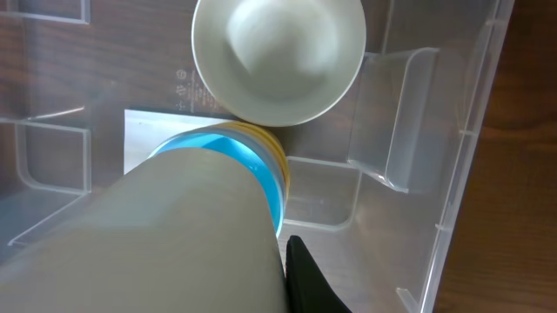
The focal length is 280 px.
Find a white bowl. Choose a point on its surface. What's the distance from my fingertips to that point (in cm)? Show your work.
Where the fingertips would meet: pixel (275, 258), depth ~ 9.5 cm
White bowl: pixel (279, 47), depth ~ 25.1 cm
Forward = object depth - fingertip depth = 25.1 - 9.5 = 15.6 cm
Right of the fingertips ~ 0.4 cm
Down from the fingertips ~ -13.1 cm
Distance = sqrt(forward**2 + right**2 + down**2) = sqrt(15.6**2 + 0.4**2 + (-13.1)**2) = 20.4 cm
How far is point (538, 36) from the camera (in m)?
0.245
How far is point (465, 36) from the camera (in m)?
0.249
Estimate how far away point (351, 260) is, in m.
0.298
